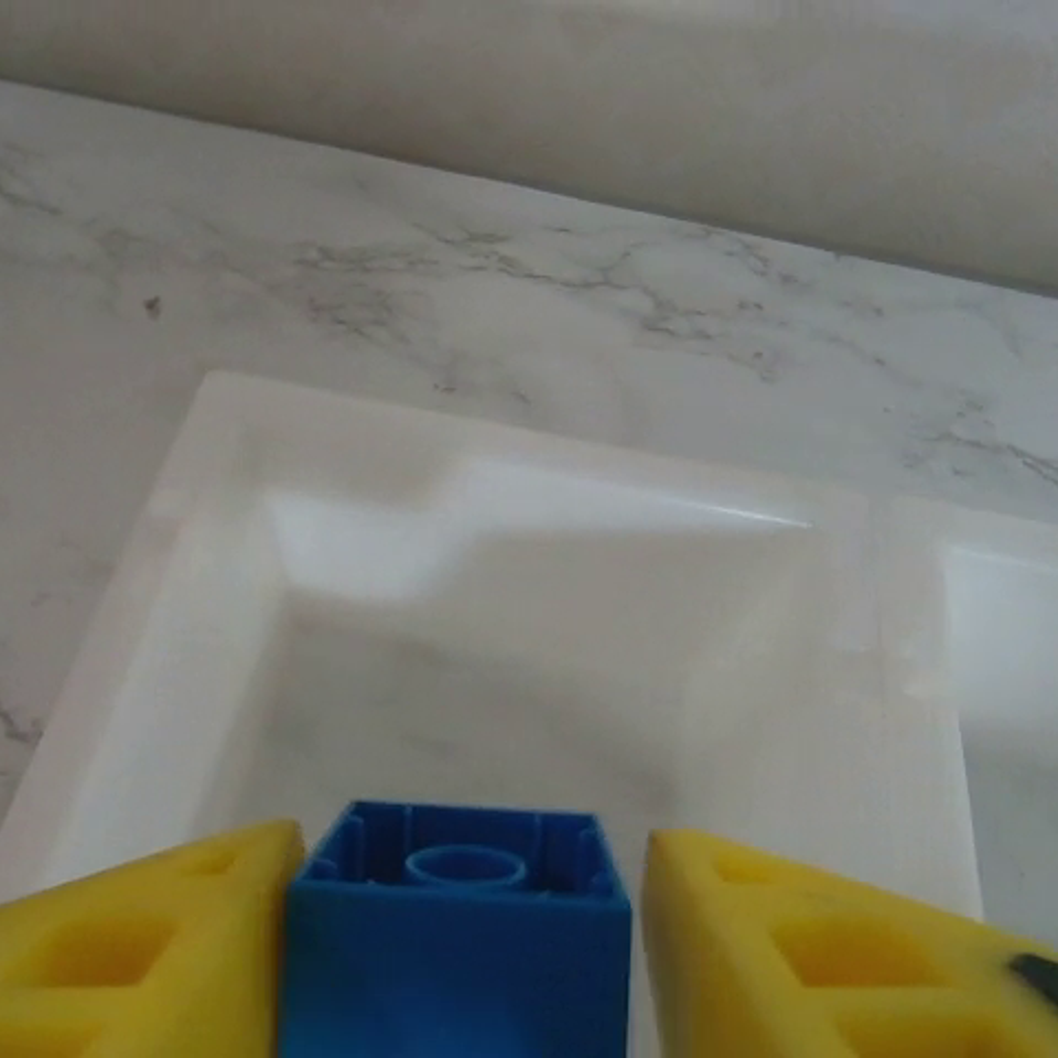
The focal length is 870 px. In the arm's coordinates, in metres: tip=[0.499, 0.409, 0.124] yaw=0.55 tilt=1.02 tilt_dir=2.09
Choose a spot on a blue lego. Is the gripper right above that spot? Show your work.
Blue lego: at (457, 937)
Where the gripper would land: (474, 881)
Offset right in the picture ≈ -0.002 m
Offset up in the picture ≈ -0.008 m
Picture right, in the arm's axes = (cos(yaw), sin(yaw)) = (cos(0.55), sin(0.55)) = (0.853, 0.523)
Picture up, in the arm's axes = (-sin(yaw), cos(yaw)) = (-0.523, 0.853)
Move = offset right · picture right + offset up · picture up = -0.002 · (0.853, 0.523) + (-0.008) · (-0.523, 0.853) = (0.002, -0.008) m
Goal = tip + move = (0.499, 0.409) + (0.002, -0.008) = (0.501, 0.401) m
Length of the move = √(0.002² + (-0.008)²) = 0.008 m
Lined up (within 0.02 m)? 0.008 < 0.02, so yes
